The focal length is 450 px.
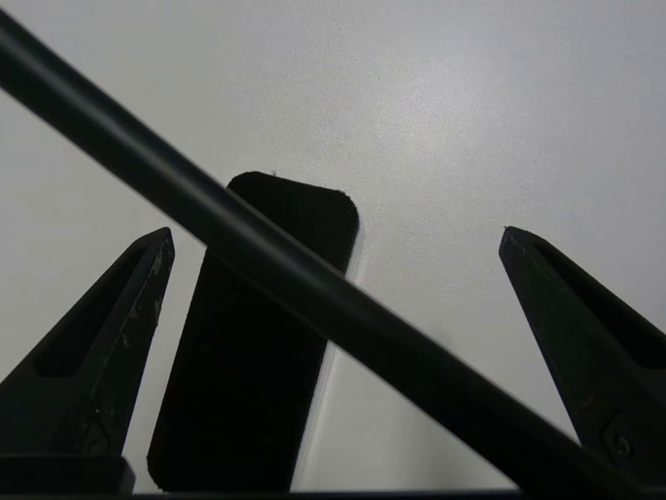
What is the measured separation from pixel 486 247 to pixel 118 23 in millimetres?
217

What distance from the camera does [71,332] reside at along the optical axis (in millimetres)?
80

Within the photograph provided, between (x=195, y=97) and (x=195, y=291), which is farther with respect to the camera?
(x=195, y=97)

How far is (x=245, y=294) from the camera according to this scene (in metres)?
0.172

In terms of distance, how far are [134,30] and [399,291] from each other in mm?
190

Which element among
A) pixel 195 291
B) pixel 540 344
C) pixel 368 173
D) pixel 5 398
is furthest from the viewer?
pixel 368 173

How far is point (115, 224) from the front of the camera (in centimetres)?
21.3

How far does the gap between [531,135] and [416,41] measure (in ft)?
0.227

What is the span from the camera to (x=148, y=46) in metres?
0.225

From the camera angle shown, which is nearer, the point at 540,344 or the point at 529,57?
the point at 540,344

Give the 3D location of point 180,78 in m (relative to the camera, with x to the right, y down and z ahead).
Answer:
(-0.077, -0.087, 0.221)

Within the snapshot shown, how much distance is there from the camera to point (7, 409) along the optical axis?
0.211 ft

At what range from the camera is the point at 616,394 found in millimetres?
82

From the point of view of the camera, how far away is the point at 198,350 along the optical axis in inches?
6.70

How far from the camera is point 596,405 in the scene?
87 mm

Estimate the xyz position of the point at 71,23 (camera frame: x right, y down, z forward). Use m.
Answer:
(-0.140, -0.122, 0.230)

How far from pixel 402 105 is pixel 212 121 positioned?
0.091 meters

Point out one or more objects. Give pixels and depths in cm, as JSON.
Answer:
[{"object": "block", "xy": [250, 362], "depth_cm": 16.8}]
